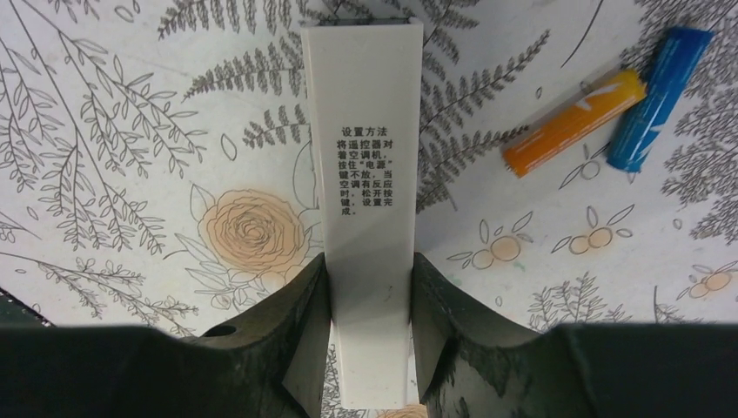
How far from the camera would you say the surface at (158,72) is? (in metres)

0.115

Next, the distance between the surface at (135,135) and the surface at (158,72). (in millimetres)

24

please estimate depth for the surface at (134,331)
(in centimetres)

3.4

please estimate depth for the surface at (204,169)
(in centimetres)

13.2

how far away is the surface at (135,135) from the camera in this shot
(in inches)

5.0

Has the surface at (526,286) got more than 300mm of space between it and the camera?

No

